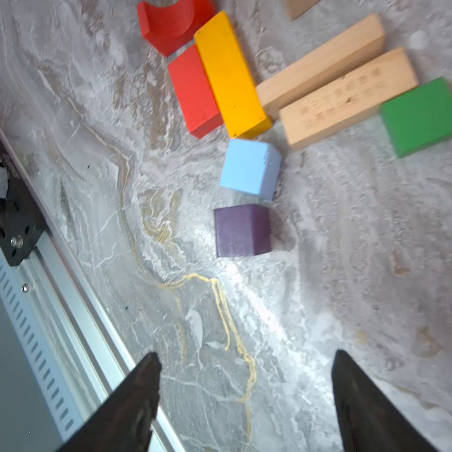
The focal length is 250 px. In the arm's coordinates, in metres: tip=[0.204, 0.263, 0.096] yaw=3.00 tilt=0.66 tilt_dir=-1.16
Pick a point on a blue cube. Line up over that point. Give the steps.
Blue cube: pixel (252, 164)
Going straight down, the gripper lands at: (291, 311)
Error right in the picture ≈ -0.016 m
Error up in the picture ≈ 0.090 m
Picture right, in the arm's axes = (cos(yaw), sin(yaw)) = (cos(3.00), sin(3.00)) = (-0.990, 0.141)
Picture up, in the arm's axes = (-sin(yaw), cos(yaw)) = (-0.141, -0.990)
Move = error right · picture right + error up · picture up = -0.016 · (-0.990, 0.141) + 0.090 · (-0.141, -0.990) = (0.003, -0.091) m
Goal = tip + move = (0.204, 0.263) + (0.003, -0.091) = (0.207, 0.172) m
Distance to move = √(0.003² + (-0.091)²) = 0.091 m
Already lined up (within 0.02 m)? 0.091 ≥ 0.02, so no
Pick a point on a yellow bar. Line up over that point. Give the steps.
Yellow bar: pixel (247, 121)
Going straight down, the gripper lands at: (291, 311)
Error right in the picture ≈ -0.025 m
Error up in the picture ≈ 0.123 m
Picture right, in the arm's axes = (cos(yaw), sin(yaw)) = (cos(3.00), sin(3.00)) = (-0.990, 0.141)
Picture up, in the arm's axes = (-sin(yaw), cos(yaw)) = (-0.141, -0.990)
Move = error right · picture right + error up · picture up = -0.025 · (-0.990, 0.141) + 0.123 · (-0.141, -0.990) = (0.007, -0.125) m
Goal = tip + move = (0.204, 0.263) + (0.007, -0.125) = (0.211, 0.138) m
Distance to move = √(0.007² + (-0.125)²) = 0.125 m
Already lined up (within 0.02 m)? 0.125 ≥ 0.02, so no
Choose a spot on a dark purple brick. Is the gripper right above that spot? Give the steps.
Dark purple brick: pixel (240, 222)
Going straight down, the gripper lands at: (291, 311)
Error right in the picture ≈ -0.024 m
Error up in the picture ≈ 0.056 m
Picture right, in the arm's axes = (cos(yaw), sin(yaw)) = (cos(3.00), sin(3.00)) = (-0.990, 0.141)
Picture up, in the arm's axes = (-sin(yaw), cos(yaw)) = (-0.141, -0.990)
Move = error right · picture right + error up · picture up = -0.024 · (-0.990, 0.141) + 0.056 · (-0.141, -0.990) = (0.016, -0.059) m
Goal = tip + move = (0.204, 0.263) + (0.016, -0.059) = (0.220, 0.204) m
Distance to move = √(0.016² + (-0.059)²) = 0.061 m
Lined up (within 0.02 m)? 0.061 ≥ 0.02, so no
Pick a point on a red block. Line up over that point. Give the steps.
Red block: pixel (187, 72)
Going straight down, the gripper lands at: (291, 311)
Error right in the picture ≈ -0.076 m
Error up in the picture ≈ 0.169 m
Picture right, in the arm's axes = (cos(yaw), sin(yaw)) = (cos(3.00), sin(3.00)) = (-0.990, 0.141)
Picture up, in the arm's axes = (-sin(yaw), cos(yaw)) = (-0.141, -0.990)
Move = error right · picture right + error up · picture up = -0.076 · (-0.990, 0.141) + 0.169 · (-0.141, -0.990) = (0.051, -0.178) m
Goal = tip + move = (0.204, 0.263) + (0.051, -0.178) = (0.255, 0.085) m
Distance to move = √(0.051² + (-0.178)²) = 0.185 m
Already lined up (within 0.02 m)? 0.185 ≥ 0.02, so no
